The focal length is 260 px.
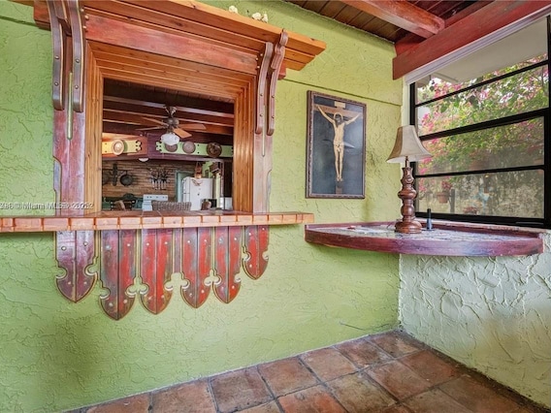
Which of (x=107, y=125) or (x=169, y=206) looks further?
(x=107, y=125)

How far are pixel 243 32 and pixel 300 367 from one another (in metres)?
1.94

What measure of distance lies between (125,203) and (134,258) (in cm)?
521

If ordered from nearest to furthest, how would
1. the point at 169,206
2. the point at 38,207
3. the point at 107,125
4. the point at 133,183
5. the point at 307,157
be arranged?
1. the point at 38,207
2. the point at 307,157
3. the point at 169,206
4. the point at 107,125
5. the point at 133,183

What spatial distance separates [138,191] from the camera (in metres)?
6.41

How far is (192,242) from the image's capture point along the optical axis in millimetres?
1519

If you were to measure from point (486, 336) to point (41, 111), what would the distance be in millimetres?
2736

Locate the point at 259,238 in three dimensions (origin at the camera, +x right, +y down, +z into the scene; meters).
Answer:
(-0.10, 0.20, 1.68)

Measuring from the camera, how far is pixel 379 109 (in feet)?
6.77

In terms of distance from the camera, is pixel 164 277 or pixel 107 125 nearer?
pixel 164 277

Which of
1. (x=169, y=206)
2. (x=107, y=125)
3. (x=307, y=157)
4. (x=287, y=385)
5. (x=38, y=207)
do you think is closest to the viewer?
(x=38, y=207)

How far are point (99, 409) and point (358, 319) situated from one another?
1.67 m

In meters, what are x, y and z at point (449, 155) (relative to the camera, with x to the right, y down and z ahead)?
(1.31, -0.38, 1.97)

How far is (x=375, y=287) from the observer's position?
208cm

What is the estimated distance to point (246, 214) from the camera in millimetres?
1438

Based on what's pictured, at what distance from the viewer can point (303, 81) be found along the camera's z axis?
1782mm

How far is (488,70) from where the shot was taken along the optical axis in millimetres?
1771

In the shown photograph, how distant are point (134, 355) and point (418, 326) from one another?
1946 mm

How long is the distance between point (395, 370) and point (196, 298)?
1.31 metres

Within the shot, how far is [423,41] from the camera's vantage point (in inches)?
76.2

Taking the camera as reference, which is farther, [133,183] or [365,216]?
[133,183]

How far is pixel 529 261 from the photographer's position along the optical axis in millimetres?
1439

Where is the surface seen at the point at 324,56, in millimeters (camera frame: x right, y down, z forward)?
(343, -1050, 1846)
